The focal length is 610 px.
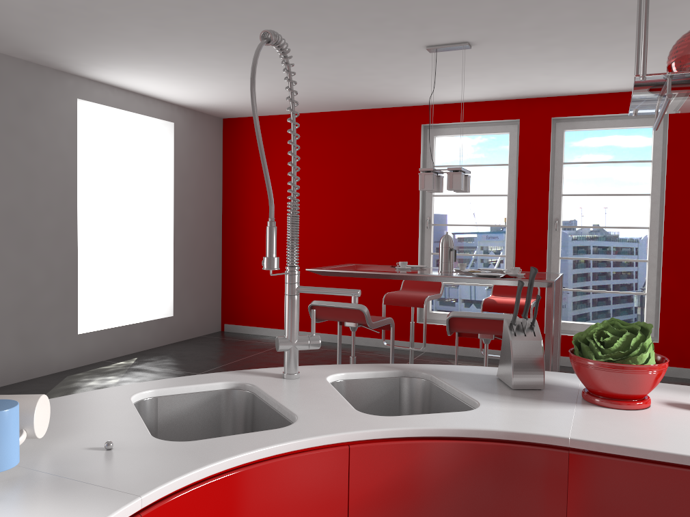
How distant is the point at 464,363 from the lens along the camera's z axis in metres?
5.91

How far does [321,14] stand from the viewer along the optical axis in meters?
3.69

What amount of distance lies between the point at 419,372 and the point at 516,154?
476cm

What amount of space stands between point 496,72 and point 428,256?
2.16 meters

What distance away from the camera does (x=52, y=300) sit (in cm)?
519

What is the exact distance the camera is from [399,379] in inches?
71.3

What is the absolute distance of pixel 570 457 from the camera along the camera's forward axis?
125cm

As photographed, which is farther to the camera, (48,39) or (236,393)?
(48,39)

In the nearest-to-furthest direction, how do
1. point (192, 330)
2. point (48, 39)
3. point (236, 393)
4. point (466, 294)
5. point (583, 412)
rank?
point (583, 412)
point (236, 393)
point (48, 39)
point (466, 294)
point (192, 330)

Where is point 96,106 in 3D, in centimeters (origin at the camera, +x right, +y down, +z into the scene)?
(-233, -143, 568)

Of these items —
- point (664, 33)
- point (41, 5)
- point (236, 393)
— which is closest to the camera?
point (236, 393)

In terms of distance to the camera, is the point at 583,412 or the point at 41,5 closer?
the point at 583,412

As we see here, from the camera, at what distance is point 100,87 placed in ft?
18.3

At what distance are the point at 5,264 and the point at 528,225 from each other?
4.66m

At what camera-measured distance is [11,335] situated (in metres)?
4.84

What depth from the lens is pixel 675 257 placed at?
5.48 m

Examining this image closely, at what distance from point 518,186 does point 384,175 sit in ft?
4.65

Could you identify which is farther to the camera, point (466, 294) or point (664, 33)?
point (466, 294)

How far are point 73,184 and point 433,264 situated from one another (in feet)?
11.9

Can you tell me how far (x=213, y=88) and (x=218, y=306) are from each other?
109 inches

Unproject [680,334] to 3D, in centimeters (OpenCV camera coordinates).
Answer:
(304, 69, 549)

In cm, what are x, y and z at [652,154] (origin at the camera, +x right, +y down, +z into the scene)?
(285, -96, 563)

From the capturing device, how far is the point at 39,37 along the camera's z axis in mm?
4265
